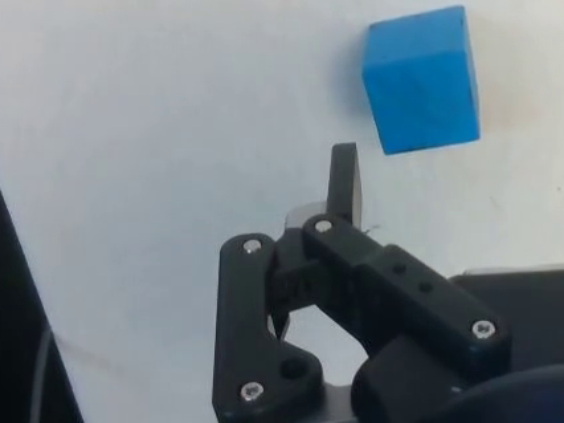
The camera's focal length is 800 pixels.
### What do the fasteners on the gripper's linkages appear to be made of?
The fasteners appear to be made of metal.

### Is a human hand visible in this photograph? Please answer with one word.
No

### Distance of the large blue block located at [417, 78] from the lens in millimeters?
Approximately 374 mm.

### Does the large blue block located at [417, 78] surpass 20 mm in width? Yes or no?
Yes.

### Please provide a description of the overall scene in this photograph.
A dark robotic gripper with visible screws extends over a pale, whitish surface. A blue block rests on the surface near the upper right. A dark area runs along the lower left edge of the view.

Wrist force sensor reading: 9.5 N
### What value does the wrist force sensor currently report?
9.5 N

